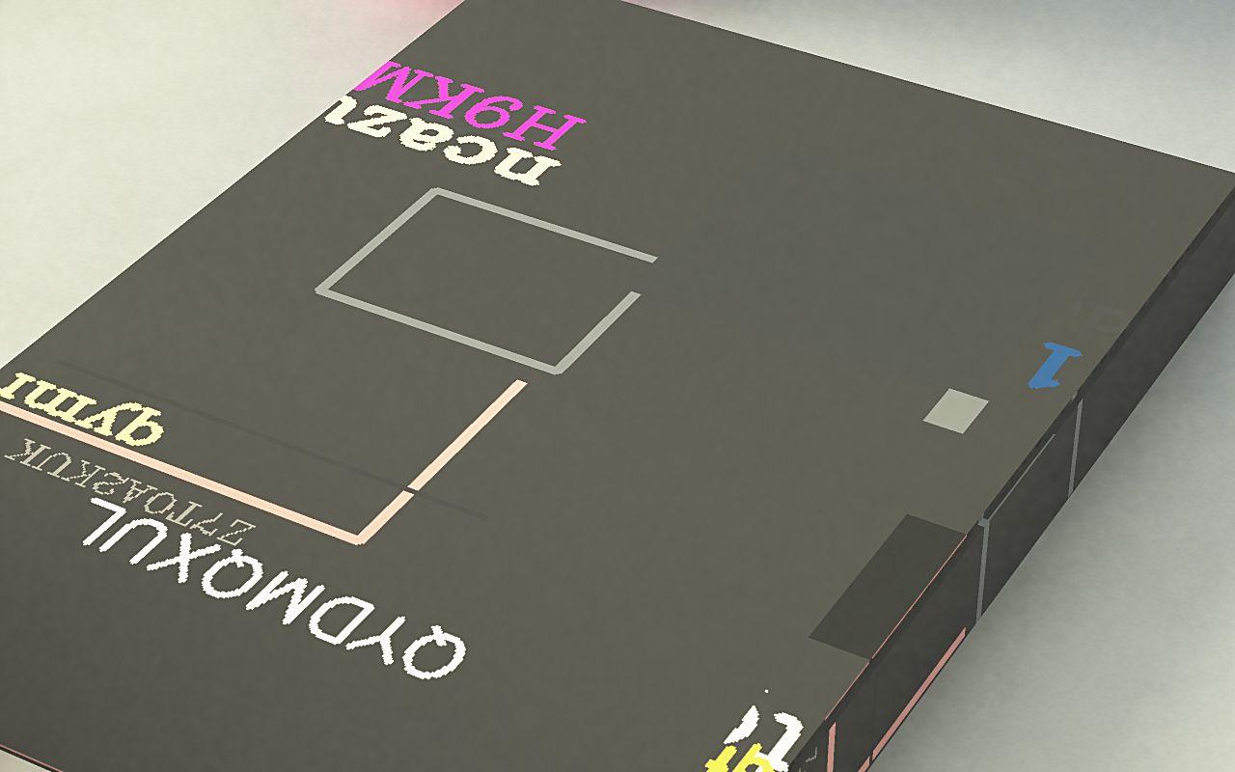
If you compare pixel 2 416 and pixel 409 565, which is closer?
pixel 409 565

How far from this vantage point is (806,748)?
392mm

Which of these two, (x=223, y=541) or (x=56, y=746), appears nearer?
(x=56, y=746)

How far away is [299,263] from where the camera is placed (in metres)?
0.480

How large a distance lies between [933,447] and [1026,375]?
2.3cm

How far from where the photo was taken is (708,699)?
0.398 metres

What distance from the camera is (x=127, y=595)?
0.415 meters

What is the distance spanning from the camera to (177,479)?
1.429 ft

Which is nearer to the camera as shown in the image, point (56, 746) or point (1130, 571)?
point (56, 746)

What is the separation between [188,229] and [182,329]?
0.091ft

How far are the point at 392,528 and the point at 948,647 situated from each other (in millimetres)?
80

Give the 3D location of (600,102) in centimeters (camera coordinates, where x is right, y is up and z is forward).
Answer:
(-0.3, 4.8, 51.9)

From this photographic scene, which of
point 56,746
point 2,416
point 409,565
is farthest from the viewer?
point 2,416

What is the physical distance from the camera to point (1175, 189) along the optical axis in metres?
0.497

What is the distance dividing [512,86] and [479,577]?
0.429ft

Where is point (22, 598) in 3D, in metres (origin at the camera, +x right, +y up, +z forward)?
(-0.080, -0.029, 0.414)

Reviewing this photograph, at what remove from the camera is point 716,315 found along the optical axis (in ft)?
1.536

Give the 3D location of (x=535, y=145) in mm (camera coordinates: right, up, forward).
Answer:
(-13, 40, 508)

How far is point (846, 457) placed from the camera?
0.439 meters

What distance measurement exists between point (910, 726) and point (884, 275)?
0.085 meters

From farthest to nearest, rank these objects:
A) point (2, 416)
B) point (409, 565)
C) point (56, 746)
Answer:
1. point (2, 416)
2. point (409, 565)
3. point (56, 746)

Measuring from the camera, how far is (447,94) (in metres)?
0.521
